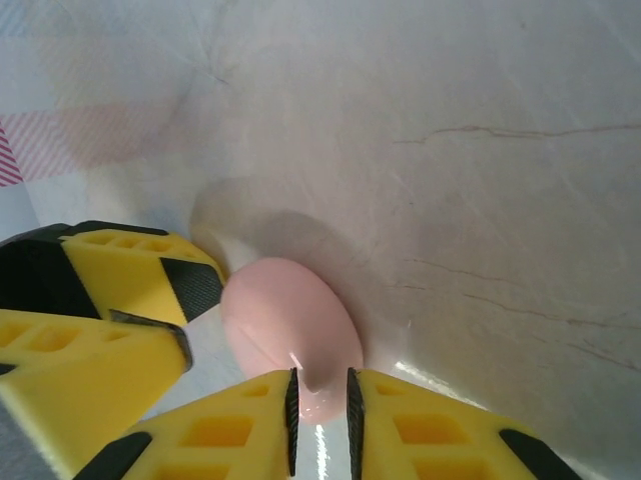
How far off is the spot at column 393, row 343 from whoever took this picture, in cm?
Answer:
The depth is 9.8 cm.
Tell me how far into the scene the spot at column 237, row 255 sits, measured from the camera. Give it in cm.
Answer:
Maybe 14.2 cm.
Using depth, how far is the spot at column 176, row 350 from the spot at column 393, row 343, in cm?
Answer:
I get 6.0 cm.
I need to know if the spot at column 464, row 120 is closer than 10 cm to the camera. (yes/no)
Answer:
yes
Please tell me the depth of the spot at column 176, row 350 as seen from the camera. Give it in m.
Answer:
About 0.111 m from the camera.
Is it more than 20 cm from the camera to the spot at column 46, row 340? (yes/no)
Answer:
no
